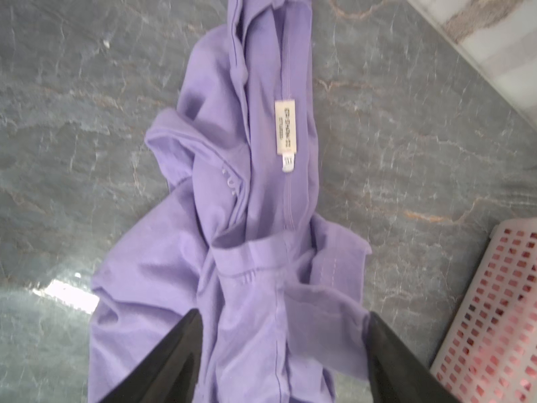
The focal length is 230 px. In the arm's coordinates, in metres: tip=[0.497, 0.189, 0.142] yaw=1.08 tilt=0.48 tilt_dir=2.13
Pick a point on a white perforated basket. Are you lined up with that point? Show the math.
White perforated basket: pixel (520, 319)
Spot straight below the gripper: (259, 273)
Offset right in the image ≈ 0.255 m
Offset up in the image ≈ -0.066 m
Image right, in the arm's axes = (cos(yaw), sin(yaw)) = (cos(1.08), sin(1.08)) = (0.471, 0.882)
Image up, in the arm's axes = (-sin(yaw), cos(yaw)) = (-0.882, 0.471)
Move = offset right * image right + offset up * image up = 0.255 * (0.471, 0.882) + (-0.066) * (-0.882, 0.471) = (0.178, 0.194) m
Goal = tip + move = (0.497, 0.189) + (0.178, 0.194) = (0.675, 0.383) m
Length of the move = sqrt(0.178^2 + 0.194^2) = 0.263 m
Lined up (within 0.02 m)? 0.263 >= 0.02, so no
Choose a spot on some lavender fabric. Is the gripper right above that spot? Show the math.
Lavender fabric: pixel (233, 251)
Spot straight below the gripper: (259, 273)
Offset right in the image ≈ -0.016 m
Offset up in the image ≈ 0.013 m
Image right, in the arm's axes = (cos(yaw), sin(yaw)) = (cos(1.08), sin(1.08)) = (0.471, 0.882)
Image up, in the arm's axes = (-sin(yaw), cos(yaw)) = (-0.882, 0.471)
Move = offset right * image right + offset up * image up = -0.016 * (0.471, 0.882) + 0.013 * (-0.882, 0.471) = (-0.019, -0.008) m
Goal = tip + move = (0.497, 0.189) + (-0.019, -0.008) = (0.478, 0.181) m
Length of the move = sqrt((-0.019)^2 + (-0.008)^2) = 0.021 m
Lined up (within 0.02 m)? 0.021 >= 0.02, so no
